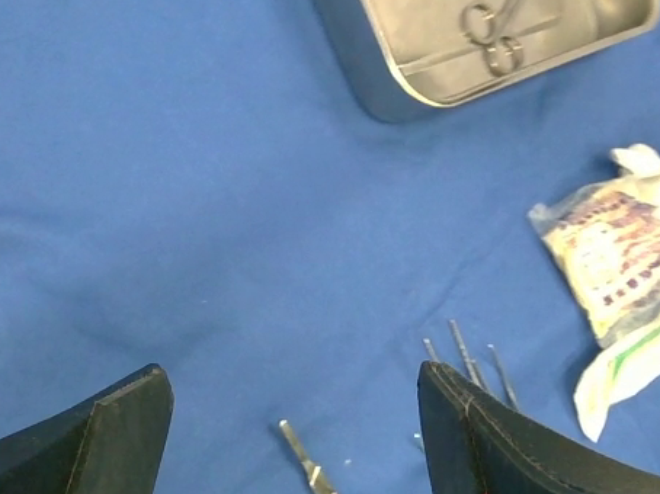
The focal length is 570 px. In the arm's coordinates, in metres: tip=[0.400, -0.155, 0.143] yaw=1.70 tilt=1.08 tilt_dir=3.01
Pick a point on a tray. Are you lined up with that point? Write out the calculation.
Tray: at (394, 6)
Going straight down, the gripper lands at: (186, 381)
Offset right in the image ≈ 0.113 m
Offset up in the image ≈ 0.215 m
Image right, in the arm's axes = (cos(yaw), sin(yaw)) = (cos(1.70), sin(1.70)) = (-0.129, 0.992)
Image up, in the arm's axes = (-sin(yaw), cos(yaw)) = (-0.992, -0.129)
Move = offset right × image right + offset up × image up = 0.113 × (-0.129, 0.992) + 0.215 × (-0.992, -0.129) = (-0.228, 0.084) m
Goal = tip + move = (0.400, -0.155) + (-0.228, 0.084) = (0.172, -0.071) m
Distance to move = √((-0.228)² + 0.084²) = 0.243 m
Lined up (within 0.02 m)? 0.243 ≥ 0.02, so no
